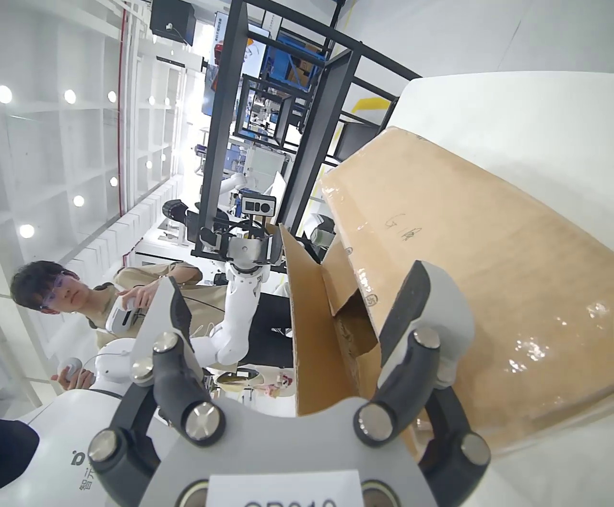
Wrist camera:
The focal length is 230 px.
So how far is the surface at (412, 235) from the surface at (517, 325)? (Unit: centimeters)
9 centimeters.
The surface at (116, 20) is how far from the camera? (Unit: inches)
128 inches.
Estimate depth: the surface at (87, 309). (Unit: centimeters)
80 centimeters.
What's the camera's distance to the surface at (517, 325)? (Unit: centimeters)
11 centimeters.
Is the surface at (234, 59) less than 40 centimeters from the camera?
No.
